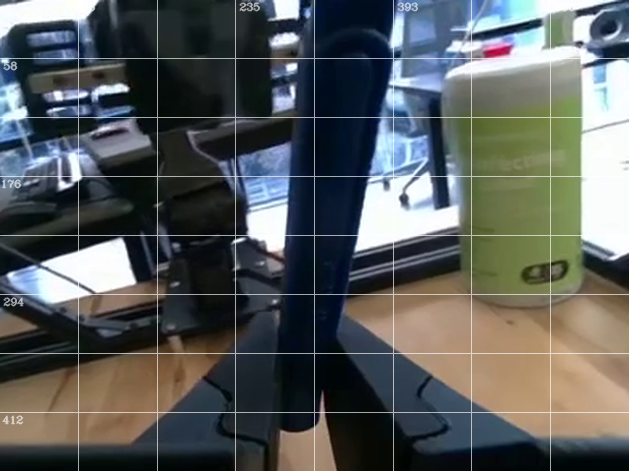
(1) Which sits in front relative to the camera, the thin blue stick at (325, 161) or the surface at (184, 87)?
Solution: the thin blue stick at (325, 161)
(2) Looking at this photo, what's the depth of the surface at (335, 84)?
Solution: 6.2 centimetres
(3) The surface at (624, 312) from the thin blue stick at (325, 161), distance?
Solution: 47.4 centimetres
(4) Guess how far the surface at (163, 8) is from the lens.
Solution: 24.4 centimetres
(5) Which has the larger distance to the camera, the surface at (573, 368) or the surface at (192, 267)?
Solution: the surface at (192, 267)
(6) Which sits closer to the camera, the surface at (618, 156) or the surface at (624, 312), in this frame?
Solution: the surface at (624, 312)
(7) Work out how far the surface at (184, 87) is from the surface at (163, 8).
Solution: 4.2 centimetres
